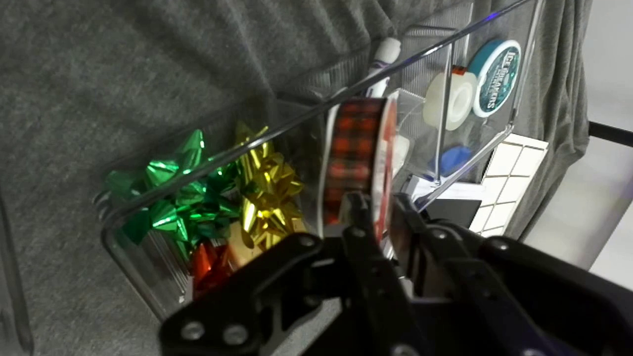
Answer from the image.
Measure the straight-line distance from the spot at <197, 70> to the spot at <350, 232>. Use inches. around 4.4 in
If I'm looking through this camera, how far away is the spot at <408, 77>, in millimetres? around 286 mm
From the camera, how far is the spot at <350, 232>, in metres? around 0.128 m
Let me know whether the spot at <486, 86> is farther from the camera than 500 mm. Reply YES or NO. NO
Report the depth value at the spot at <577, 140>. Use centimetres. around 68.6 cm
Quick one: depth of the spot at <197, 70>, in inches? around 6.9 in
